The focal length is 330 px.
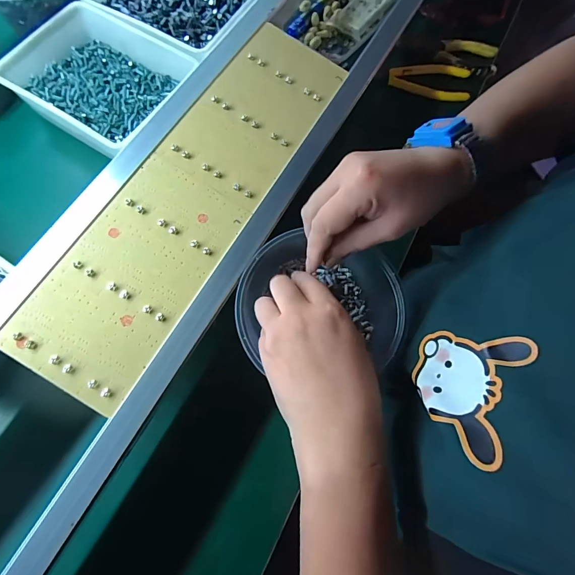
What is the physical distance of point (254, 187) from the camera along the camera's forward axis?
310 millimetres

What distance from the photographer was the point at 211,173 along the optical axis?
304 millimetres

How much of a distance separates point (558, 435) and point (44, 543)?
0.317 metres

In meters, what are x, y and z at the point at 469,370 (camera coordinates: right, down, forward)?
(0.111, 0.050, 0.217)

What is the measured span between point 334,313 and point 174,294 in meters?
0.134

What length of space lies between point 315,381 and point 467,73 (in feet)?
1.587

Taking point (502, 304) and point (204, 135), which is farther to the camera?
point (204, 135)

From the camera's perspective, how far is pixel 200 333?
27.5cm

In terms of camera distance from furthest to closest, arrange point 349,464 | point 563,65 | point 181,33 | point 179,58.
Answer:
point 181,33 → point 179,58 → point 563,65 → point 349,464

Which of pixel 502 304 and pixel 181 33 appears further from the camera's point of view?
pixel 181 33

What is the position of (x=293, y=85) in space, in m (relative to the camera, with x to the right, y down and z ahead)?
(0.006, -0.215, 0.343)

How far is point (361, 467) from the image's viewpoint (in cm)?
20.1

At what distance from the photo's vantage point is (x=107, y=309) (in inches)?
10.36

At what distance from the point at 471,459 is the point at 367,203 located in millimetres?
160

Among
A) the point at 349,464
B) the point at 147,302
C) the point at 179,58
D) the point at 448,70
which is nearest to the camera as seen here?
the point at 349,464

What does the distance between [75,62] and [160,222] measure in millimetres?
305

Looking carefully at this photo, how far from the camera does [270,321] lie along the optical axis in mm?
256

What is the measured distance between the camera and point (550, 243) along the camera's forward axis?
21.8 centimetres

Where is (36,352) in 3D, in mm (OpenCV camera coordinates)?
(-193, 49, 246)

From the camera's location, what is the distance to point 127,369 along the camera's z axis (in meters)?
0.258

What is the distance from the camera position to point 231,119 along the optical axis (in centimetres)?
32.0

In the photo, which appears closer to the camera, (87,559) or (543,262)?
(543,262)

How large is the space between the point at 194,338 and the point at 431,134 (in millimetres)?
246
